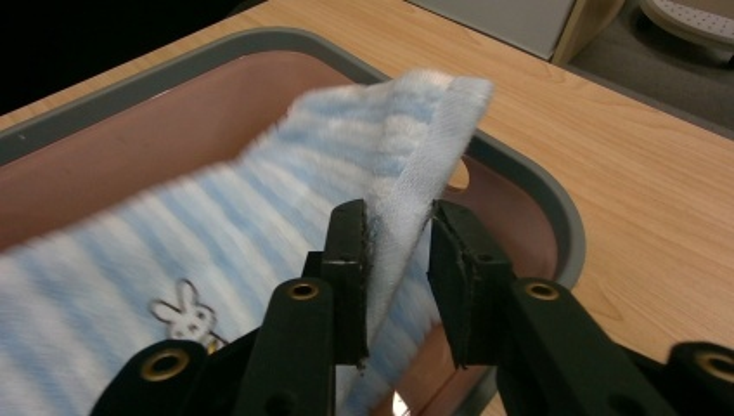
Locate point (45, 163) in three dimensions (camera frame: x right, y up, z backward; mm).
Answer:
(-139, 19, -162)

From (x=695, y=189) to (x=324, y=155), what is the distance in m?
0.243

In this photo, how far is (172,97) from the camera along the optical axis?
0.185 meters

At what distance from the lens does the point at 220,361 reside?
6.2cm

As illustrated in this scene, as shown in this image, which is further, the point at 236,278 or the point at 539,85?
the point at 539,85

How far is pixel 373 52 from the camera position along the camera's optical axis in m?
0.340

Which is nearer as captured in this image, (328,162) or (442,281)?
(442,281)

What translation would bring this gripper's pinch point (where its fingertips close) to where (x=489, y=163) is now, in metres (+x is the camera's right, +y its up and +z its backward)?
(0.040, 0.024, -0.036)

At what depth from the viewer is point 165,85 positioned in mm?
180

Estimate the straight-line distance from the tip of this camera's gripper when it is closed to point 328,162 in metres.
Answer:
0.085

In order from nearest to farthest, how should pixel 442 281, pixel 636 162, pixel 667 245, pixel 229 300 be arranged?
pixel 442 281 → pixel 229 300 → pixel 667 245 → pixel 636 162

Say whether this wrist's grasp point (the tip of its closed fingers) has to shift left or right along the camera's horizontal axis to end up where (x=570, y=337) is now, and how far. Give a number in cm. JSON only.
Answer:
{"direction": "right", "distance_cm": 2.2}

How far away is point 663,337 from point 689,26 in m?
1.591

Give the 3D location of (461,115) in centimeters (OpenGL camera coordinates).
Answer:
(2.7, 2.6, -10.7)

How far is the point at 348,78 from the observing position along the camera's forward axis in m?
0.187

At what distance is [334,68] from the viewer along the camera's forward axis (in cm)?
18.9

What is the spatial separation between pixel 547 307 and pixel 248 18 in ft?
1.334

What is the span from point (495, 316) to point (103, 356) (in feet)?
0.557

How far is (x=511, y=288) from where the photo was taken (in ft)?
0.229

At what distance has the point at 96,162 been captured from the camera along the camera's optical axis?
17.6cm

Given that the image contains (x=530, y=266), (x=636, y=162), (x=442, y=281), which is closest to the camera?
(x=442, y=281)

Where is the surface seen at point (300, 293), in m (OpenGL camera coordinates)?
(-0.012, -0.016, -0.071)

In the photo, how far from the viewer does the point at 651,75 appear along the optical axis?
1264mm

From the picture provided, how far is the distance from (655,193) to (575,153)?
0.177 ft

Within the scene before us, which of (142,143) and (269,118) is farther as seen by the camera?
(269,118)

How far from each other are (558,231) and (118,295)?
0.190 meters

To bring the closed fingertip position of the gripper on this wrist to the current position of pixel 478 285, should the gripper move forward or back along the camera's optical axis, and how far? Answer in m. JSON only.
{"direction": "back", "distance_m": 0.039}
